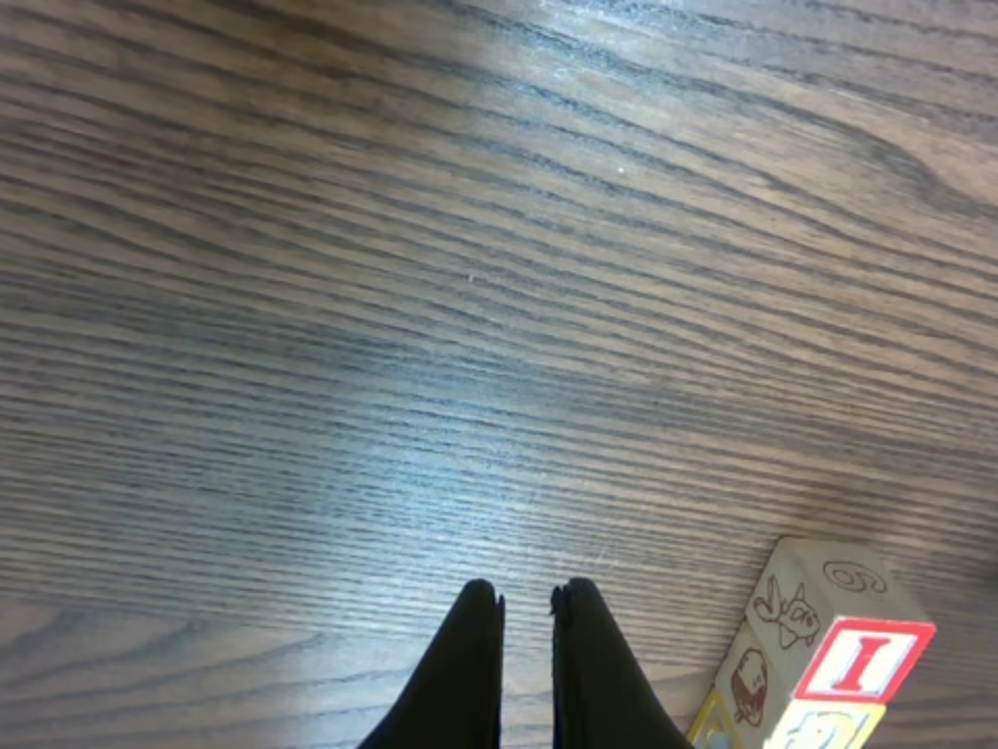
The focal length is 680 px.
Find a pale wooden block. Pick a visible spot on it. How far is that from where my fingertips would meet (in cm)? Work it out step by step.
Where the fingertips would meet: at (512, 616), depth ~ 9.5 cm
Pale wooden block: at (843, 627), depth ~ 16.5 cm
Ahead = object depth - fingertip depth = 16.5 - 9.5 = 7.0 cm
Right of the fingertips ~ 8.0 cm
Down from the fingertips ~ 2.8 cm
Total distance = sqrt(ahead**2 + right**2 + down**2) = sqrt(7.0**2 + 8.0**2 + 2.8**2) = 11.0 cm
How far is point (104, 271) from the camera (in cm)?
13.6
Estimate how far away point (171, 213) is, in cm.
13.3
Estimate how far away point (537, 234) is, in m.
0.14
